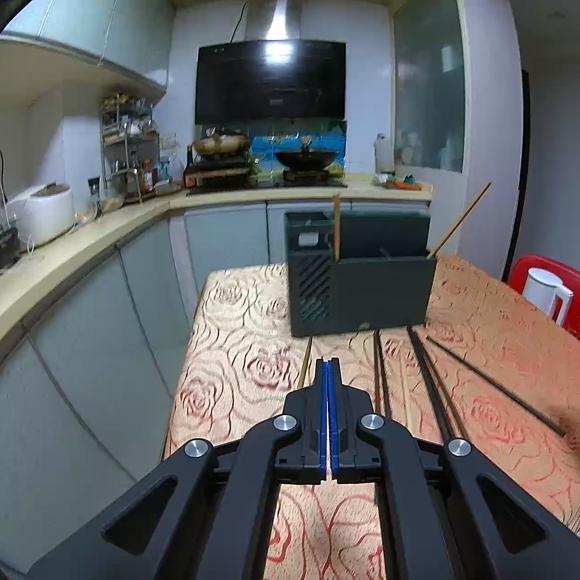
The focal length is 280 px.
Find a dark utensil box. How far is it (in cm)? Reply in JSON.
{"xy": [379, 284], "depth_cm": 36.8}
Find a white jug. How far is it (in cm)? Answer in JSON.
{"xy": [542, 288], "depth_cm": 66.7}
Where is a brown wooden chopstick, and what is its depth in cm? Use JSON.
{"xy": [512, 396], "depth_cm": 27.6}
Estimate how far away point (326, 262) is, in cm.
34.1
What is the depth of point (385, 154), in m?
1.50
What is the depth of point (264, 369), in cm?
33.3
